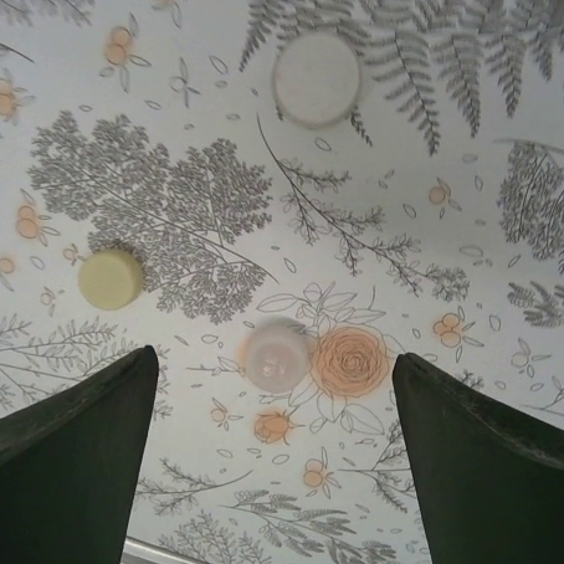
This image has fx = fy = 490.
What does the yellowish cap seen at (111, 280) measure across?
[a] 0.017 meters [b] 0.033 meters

[b]

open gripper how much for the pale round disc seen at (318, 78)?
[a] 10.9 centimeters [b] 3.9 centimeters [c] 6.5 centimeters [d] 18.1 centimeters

[b]

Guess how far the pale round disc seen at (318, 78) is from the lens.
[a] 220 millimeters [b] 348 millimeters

[a]

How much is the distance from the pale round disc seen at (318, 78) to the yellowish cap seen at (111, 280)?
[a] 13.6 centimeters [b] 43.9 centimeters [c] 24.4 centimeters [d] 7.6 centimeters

[a]

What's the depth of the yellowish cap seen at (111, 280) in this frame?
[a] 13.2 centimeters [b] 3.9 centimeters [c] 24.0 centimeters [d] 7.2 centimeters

[c]

